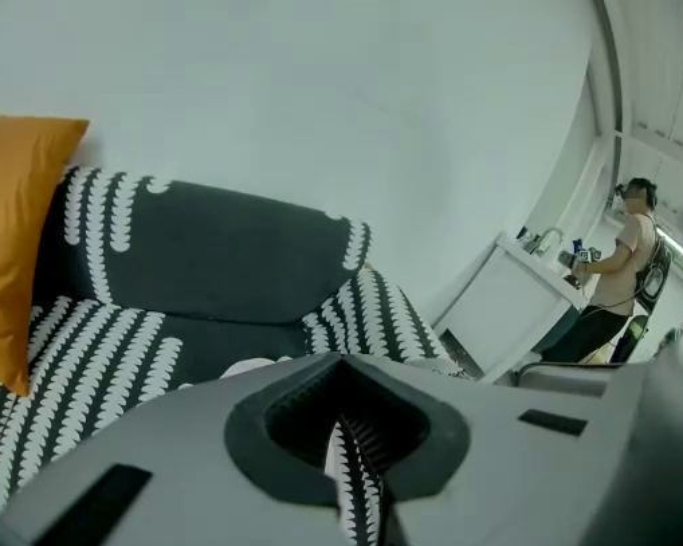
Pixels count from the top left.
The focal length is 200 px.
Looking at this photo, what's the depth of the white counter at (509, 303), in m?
0.842 meters.
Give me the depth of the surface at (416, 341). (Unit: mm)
376 millimeters.
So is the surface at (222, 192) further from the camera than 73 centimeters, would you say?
No.
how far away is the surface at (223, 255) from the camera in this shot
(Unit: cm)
38.0 centimeters.
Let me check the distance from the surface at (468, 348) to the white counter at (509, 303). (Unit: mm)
325 millimeters.
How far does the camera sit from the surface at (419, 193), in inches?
21.7 inches.
